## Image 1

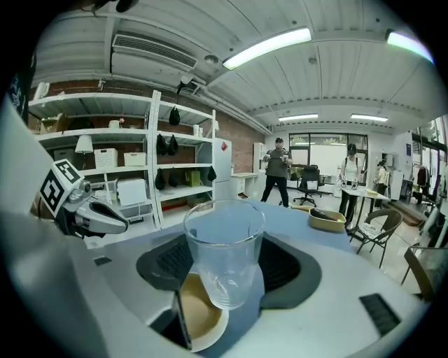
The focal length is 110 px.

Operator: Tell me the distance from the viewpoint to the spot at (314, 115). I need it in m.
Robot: About 2.17 meters.
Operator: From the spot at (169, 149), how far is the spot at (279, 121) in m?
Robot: About 4.38 meters.
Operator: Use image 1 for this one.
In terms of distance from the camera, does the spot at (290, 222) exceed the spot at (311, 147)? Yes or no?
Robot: No.
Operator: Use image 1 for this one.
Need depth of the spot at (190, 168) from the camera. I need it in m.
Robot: About 2.17 meters.
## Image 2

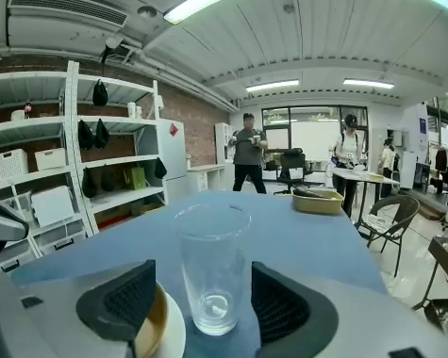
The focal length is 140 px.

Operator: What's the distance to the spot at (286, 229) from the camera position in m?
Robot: About 0.34 meters.
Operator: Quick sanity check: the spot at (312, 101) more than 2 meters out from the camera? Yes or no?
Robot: Yes.
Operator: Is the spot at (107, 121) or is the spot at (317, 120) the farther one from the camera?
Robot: The spot at (317, 120).
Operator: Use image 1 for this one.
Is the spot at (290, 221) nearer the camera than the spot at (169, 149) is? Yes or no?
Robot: Yes.
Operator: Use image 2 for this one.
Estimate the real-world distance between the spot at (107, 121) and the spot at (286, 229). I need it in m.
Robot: About 1.61 meters.
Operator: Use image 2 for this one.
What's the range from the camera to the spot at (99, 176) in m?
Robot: About 1.47 meters.
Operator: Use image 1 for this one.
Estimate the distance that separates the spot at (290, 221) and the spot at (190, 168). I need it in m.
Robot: About 2.08 meters.
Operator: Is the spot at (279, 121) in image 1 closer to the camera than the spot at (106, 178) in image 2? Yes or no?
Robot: No.
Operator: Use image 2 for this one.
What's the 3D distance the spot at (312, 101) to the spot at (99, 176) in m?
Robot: About 5.75 meters.
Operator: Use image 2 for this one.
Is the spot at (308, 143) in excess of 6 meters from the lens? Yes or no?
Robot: No.
